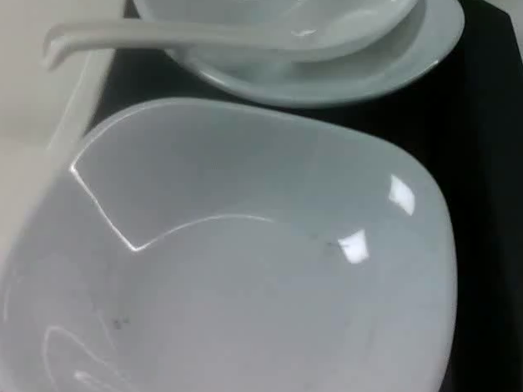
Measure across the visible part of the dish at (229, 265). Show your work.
Real span ≈ 12.5 cm
Edge pixels: (13, 247), (453, 247)
Span in pixels = 453 − 13 = 440 px
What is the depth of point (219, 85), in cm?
27.1
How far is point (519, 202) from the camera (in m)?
0.26
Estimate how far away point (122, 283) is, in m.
0.23
